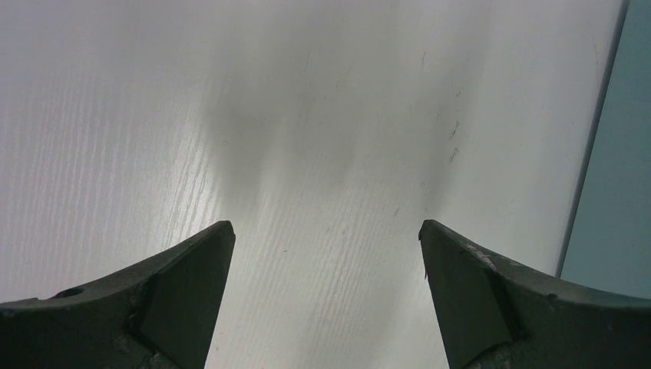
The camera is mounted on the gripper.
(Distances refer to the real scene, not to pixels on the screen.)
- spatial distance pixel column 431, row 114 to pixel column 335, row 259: 11.2 centimeters
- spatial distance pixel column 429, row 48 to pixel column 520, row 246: 15.8 centimeters
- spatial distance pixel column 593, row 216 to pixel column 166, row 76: 28.4 centimeters
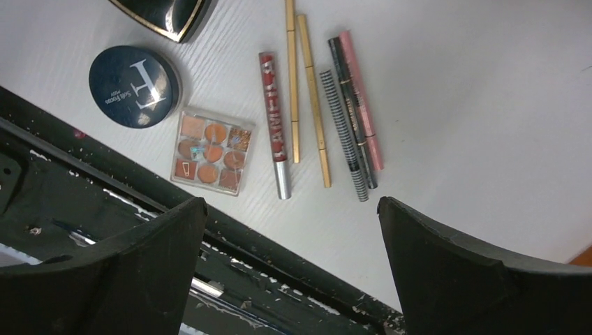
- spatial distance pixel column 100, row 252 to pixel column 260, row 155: 20.6 centimeters
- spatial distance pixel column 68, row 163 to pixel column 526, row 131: 43.5 centimeters
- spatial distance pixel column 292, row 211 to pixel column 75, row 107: 21.8 centimeters
